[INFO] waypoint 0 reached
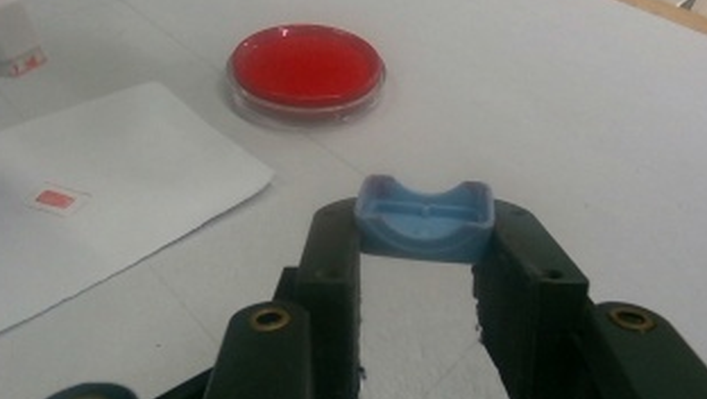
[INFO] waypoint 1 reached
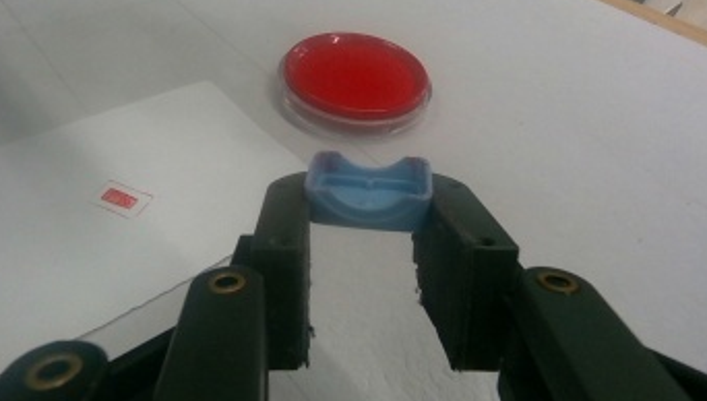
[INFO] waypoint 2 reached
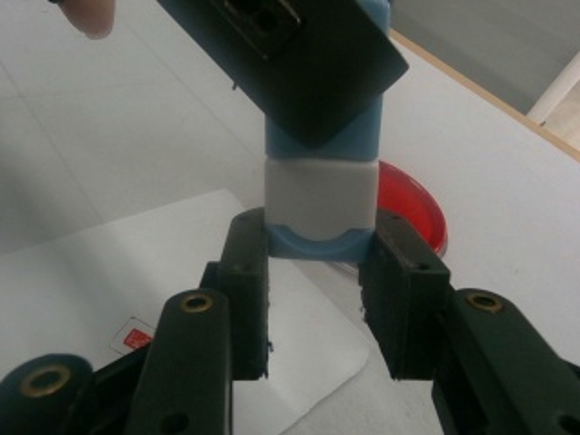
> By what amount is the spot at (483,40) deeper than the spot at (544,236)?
124.6 cm
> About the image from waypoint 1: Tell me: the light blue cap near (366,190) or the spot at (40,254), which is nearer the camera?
the light blue cap near (366,190)
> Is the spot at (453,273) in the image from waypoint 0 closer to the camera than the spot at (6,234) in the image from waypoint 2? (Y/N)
N
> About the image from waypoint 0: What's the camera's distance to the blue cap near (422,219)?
8.0 cm
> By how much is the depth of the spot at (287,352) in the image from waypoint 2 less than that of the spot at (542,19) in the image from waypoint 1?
19.1 cm
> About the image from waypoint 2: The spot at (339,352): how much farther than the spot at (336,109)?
7.1 cm
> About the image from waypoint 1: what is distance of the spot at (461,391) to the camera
14.4 cm
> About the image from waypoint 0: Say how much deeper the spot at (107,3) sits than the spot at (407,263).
13.5 cm
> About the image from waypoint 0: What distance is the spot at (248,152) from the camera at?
22.0 cm
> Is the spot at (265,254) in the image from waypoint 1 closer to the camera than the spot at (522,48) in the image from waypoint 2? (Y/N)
Y
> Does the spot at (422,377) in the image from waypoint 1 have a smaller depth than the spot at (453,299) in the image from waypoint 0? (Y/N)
Y
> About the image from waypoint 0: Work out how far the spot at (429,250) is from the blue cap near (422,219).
0.5 cm
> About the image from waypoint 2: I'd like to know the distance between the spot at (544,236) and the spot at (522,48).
148.6 cm
